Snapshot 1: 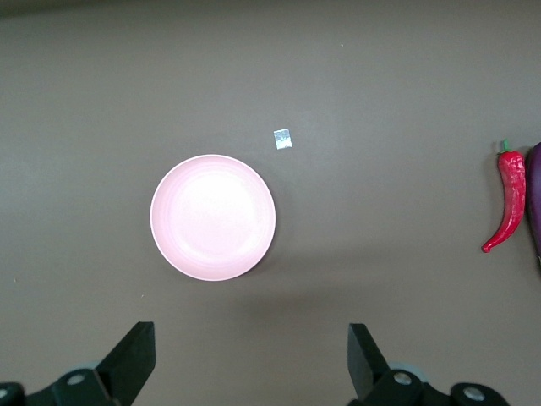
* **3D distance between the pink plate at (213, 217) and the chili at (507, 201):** 463 millimetres
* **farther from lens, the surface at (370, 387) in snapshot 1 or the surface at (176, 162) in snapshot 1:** the surface at (176, 162) in snapshot 1
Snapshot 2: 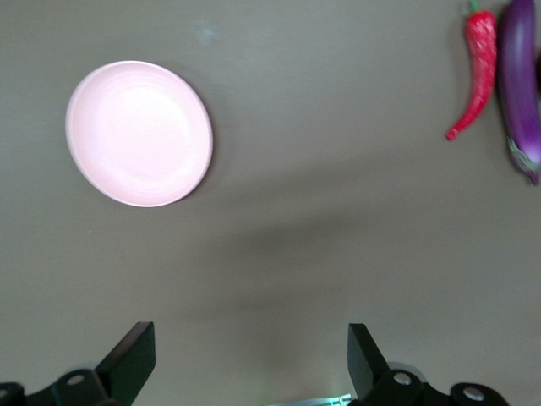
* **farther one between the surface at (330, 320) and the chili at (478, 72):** the surface at (330, 320)
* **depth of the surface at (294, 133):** 468 millimetres
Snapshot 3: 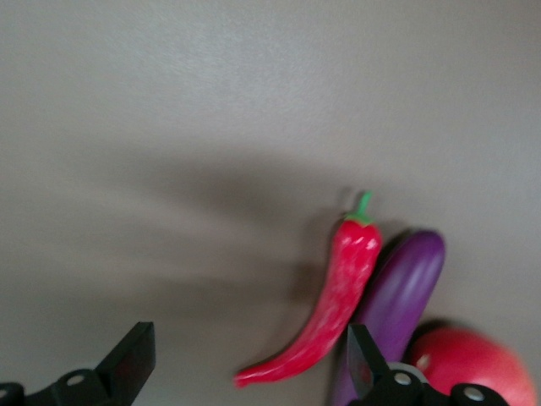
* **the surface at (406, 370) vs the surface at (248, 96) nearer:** the surface at (406, 370)
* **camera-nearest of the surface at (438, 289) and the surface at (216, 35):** the surface at (216, 35)
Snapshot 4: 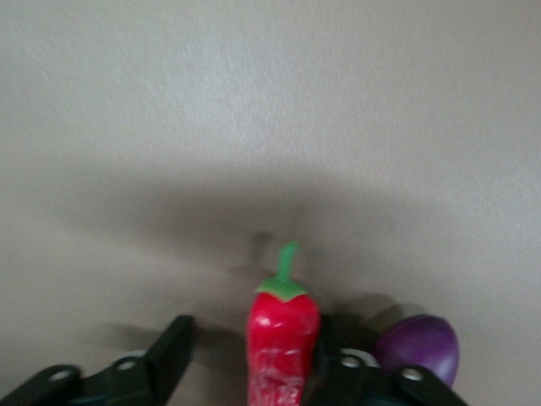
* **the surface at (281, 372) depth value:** 125 millimetres
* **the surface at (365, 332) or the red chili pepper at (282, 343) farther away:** the surface at (365, 332)
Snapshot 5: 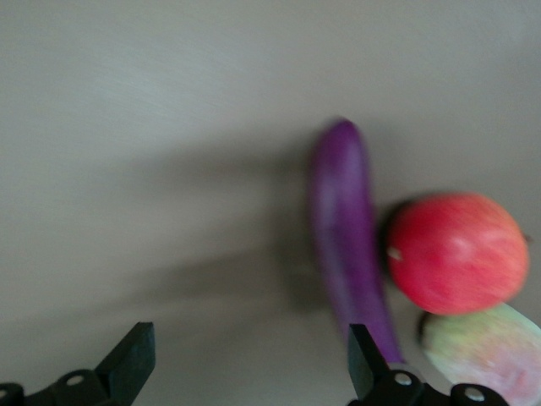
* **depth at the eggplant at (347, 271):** 212 millimetres
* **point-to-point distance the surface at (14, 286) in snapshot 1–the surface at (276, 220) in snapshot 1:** 466 millimetres
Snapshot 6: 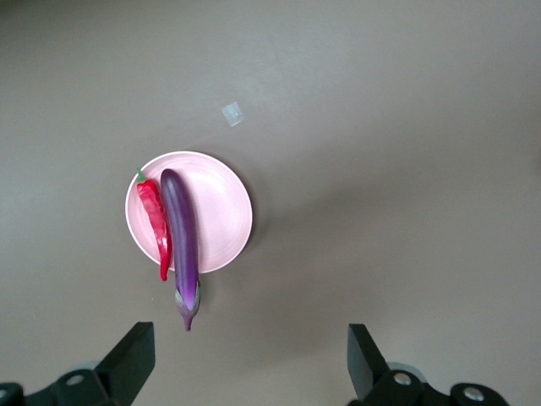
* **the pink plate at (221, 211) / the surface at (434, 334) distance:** 432 millimetres
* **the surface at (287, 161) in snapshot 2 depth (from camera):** 479 millimetres
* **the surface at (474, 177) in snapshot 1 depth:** 512 millimetres
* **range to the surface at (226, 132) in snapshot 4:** 136 millimetres
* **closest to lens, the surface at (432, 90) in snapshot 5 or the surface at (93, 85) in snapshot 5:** the surface at (93, 85) in snapshot 5
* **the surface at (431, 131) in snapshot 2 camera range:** 464 millimetres
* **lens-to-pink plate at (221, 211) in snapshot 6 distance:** 523 millimetres
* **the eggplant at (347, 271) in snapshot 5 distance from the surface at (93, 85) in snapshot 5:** 189 millimetres
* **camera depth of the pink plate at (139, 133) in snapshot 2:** 463 millimetres
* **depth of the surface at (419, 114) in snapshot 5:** 223 millimetres
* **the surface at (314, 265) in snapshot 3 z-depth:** 240 millimetres
